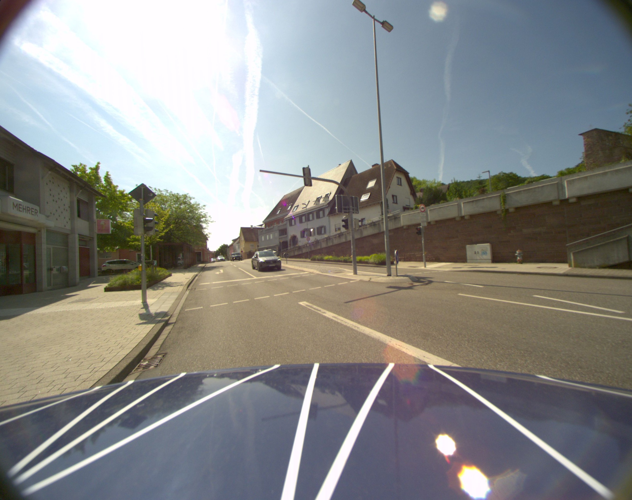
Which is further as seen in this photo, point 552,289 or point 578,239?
point 578,239

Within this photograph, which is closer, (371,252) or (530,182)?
(530,182)

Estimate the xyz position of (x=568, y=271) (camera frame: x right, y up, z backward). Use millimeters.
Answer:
(11689, -861, -10330)

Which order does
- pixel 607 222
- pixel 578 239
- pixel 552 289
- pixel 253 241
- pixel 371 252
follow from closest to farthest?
1. pixel 552 289
2. pixel 607 222
3. pixel 578 239
4. pixel 371 252
5. pixel 253 241

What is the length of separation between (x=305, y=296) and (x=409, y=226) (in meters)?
15.8

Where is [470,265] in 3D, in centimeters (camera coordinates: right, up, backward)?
(1076, -92, -1553)

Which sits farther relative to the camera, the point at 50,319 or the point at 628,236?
the point at 628,236

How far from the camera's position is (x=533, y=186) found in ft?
43.5

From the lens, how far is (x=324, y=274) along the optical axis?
14031 millimetres

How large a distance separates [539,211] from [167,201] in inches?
1373

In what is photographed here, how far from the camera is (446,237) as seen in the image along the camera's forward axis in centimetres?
1769

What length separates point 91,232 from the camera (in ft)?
47.0

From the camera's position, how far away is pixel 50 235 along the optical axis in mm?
9819

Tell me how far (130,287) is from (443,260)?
2032 centimetres

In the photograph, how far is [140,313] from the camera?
6721 mm

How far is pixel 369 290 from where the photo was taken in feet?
27.1

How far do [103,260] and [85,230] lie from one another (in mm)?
4088

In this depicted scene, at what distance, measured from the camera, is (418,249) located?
19670 mm

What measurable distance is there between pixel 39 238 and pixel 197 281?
6.85 meters

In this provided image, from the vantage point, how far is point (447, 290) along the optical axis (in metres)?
7.47

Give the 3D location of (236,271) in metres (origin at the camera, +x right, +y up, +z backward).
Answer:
(-7.11, -1.68, -19.62)

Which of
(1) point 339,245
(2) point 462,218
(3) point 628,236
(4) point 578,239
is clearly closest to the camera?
(3) point 628,236

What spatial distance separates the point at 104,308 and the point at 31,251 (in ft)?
17.6
